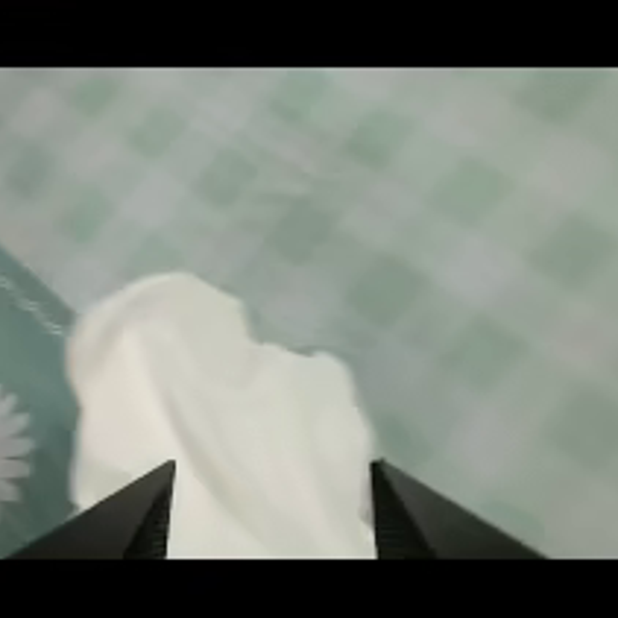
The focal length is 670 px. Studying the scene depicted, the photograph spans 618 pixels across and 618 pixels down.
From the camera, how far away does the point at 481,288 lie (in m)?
0.419

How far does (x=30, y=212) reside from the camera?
52.8 centimetres

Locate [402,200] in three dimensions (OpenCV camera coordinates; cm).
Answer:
(6.1, -7.0, 44.7)

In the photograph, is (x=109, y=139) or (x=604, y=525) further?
(x=109, y=139)

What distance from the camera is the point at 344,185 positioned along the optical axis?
462mm

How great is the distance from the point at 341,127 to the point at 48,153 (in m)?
0.239

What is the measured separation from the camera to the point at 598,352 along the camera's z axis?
39.3cm

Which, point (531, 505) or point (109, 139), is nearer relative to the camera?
point (531, 505)

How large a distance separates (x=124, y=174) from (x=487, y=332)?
0.295 meters

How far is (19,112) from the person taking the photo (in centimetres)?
56.2

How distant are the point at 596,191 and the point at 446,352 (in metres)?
0.128

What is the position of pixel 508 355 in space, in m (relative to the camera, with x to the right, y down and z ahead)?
(0.118, 0.028, 0.405)

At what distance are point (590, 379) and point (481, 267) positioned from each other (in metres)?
0.090

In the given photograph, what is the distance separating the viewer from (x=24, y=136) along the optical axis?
1.797ft

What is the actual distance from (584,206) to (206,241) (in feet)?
0.801

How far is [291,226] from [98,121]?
19.2cm

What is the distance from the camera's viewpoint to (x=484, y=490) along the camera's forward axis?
38.8cm

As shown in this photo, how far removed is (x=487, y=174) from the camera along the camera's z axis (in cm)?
43.6

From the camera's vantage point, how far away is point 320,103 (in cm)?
48.7

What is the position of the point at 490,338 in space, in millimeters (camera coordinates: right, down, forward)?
(109, 18, 410)
